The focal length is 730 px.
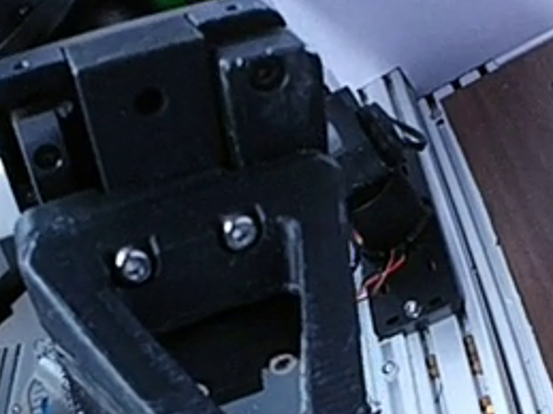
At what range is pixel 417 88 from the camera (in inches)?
29.09

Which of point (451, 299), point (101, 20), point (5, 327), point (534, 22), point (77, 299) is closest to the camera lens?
point (77, 299)

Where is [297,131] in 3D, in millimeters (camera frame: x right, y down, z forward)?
(4, -15, 147)

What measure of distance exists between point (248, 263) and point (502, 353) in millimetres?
359

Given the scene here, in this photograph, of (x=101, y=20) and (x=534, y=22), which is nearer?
(x=101, y=20)

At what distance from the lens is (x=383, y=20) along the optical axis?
693 millimetres

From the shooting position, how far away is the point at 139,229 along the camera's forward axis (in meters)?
0.14

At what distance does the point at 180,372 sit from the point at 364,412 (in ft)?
0.10

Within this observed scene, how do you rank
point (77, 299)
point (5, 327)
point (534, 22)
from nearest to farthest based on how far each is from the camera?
point (77, 299), point (5, 327), point (534, 22)

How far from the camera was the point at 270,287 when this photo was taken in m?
0.14

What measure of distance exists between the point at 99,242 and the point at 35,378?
70.3 centimetres

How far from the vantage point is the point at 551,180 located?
520mm

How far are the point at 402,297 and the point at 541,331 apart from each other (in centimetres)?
11.2

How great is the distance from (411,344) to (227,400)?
37.3 cm

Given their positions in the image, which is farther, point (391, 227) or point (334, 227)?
point (391, 227)

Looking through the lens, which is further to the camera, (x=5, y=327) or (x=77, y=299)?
(x=5, y=327)

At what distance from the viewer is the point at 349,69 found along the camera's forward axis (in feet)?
2.38

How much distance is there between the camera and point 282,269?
14.2cm

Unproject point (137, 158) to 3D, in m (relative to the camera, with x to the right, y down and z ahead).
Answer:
(-0.028, -0.010, 0.144)

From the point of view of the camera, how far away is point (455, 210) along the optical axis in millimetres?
561

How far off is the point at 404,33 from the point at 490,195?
0.741 feet

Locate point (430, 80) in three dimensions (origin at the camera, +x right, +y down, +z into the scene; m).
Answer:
(0.158, -0.133, 0.733)

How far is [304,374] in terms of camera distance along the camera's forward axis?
11.9 cm
